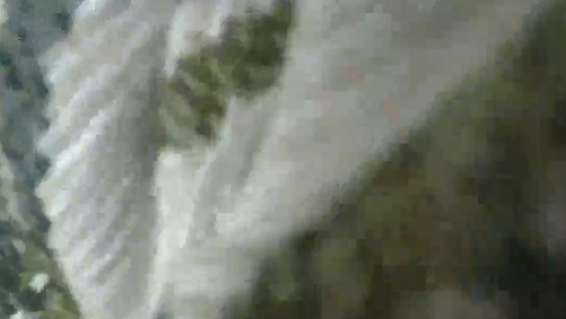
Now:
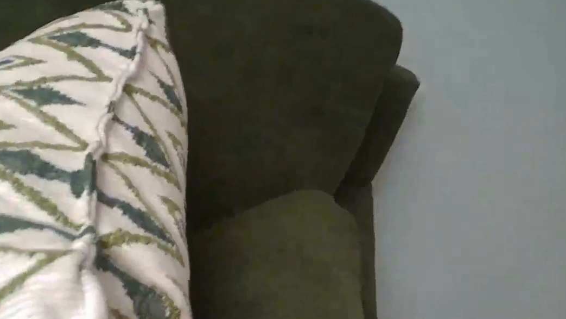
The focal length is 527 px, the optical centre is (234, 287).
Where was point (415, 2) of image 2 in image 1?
out of view
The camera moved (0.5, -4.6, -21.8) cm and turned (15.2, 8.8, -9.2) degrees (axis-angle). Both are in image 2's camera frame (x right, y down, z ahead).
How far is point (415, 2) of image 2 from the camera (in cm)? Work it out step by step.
Same point in image 1: out of view, so can't triangulate
Depth by eye: about 90.3 cm
